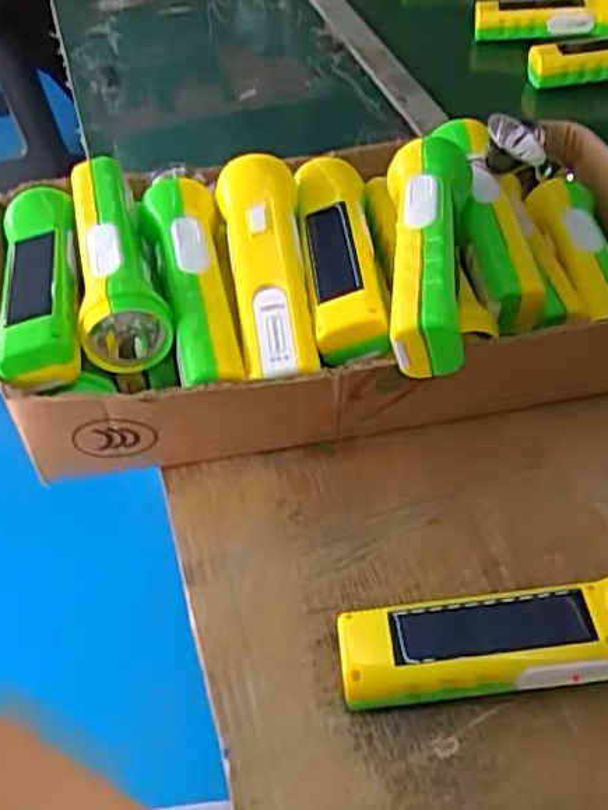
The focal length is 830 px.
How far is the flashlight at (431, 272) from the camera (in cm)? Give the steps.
Edges: (428, 136), (428, 378)
Physical size: about 14.4 cm
Apparent size = 378 - 136 = 242 px
Distance from the camera = focal length * physical size / apparent size = 830 * 14.4 / 242 = 49.4 cm
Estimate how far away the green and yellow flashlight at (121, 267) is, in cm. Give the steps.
Edges: (107, 156), (129, 373)
Physical size: about 13.7 cm
Apparent size = sqrt((129 - 107)^2 + (373 - 156)^2) = 218 px
Distance from the camera = focal length * physical size / apparent size = 830 * 13.7 / 218 = 52.2 cm
